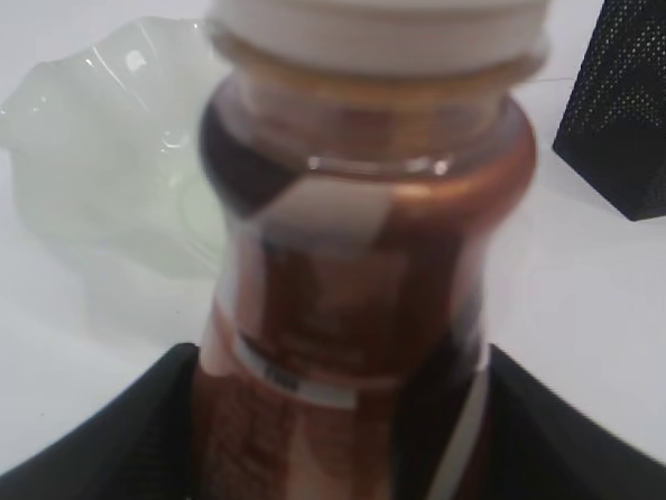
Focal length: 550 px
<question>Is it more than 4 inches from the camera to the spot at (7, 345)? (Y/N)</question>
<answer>Y</answer>
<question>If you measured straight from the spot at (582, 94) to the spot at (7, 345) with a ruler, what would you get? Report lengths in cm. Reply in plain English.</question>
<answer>The segment joining the spot at (582, 94) and the spot at (7, 345) has a length of 29.4 centimeters.</answer>
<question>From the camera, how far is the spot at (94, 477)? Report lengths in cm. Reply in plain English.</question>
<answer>The distance from the camera to the spot at (94, 477) is 7.2 centimeters.</answer>
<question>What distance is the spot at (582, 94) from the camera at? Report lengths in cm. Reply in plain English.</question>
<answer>Along the camera's viewing axis, the spot at (582, 94) is 29.6 centimeters out.</answer>
